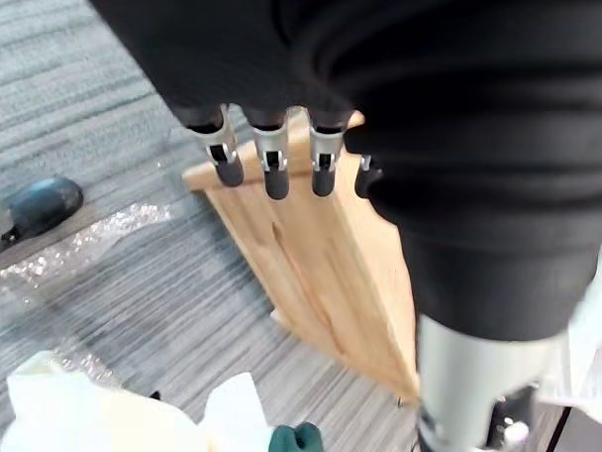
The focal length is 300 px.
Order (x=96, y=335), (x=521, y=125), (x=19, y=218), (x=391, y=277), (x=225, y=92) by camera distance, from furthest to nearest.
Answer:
(x=96, y=335)
(x=19, y=218)
(x=391, y=277)
(x=225, y=92)
(x=521, y=125)

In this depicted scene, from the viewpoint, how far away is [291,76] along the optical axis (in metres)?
0.070

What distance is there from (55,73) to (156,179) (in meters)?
0.203

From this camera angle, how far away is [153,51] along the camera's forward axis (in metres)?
0.067

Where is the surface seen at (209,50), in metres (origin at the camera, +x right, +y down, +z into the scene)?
(-0.020, -0.038, 0.066)

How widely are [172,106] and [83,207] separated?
1.646 ft

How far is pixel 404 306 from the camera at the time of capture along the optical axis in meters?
0.325

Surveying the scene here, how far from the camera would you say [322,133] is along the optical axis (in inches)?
5.31

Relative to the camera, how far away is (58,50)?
46.5cm

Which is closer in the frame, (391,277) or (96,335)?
(391,277)

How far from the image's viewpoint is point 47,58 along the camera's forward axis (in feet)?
1.502

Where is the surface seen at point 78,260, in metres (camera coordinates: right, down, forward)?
(-0.360, 0.056, 0.492)

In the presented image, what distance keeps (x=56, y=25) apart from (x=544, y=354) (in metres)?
0.667

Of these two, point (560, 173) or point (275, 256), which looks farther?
point (275, 256)

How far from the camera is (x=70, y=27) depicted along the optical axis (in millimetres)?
471

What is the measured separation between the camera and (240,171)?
185 mm

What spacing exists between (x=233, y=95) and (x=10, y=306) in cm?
57.1

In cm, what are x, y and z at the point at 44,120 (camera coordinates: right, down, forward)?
(-38.6, -15.8, 46.0)

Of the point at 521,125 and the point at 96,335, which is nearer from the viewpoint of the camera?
the point at 521,125

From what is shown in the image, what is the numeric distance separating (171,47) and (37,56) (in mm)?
570

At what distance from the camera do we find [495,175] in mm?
43

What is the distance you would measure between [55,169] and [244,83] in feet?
1.770

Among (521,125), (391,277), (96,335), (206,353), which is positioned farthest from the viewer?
(206,353)
